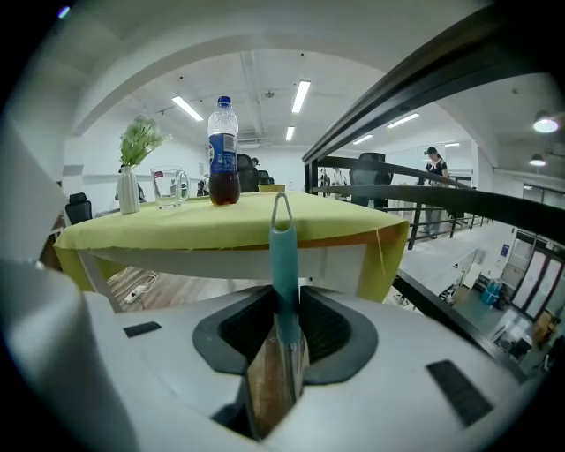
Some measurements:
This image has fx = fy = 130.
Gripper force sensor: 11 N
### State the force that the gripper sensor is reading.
The gripper force sensor reads 11 N.

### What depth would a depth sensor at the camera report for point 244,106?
332.1 centimetres.

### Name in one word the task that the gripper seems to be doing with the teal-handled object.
Holding

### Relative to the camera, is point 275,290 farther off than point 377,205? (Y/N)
N.

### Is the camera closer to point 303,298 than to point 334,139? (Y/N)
Y.

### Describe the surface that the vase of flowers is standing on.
It is standing on a table covered with a yellow-green cloth.

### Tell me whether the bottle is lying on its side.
No, the bottle is standing upright.

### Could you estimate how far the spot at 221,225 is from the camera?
10.8 centimetres.

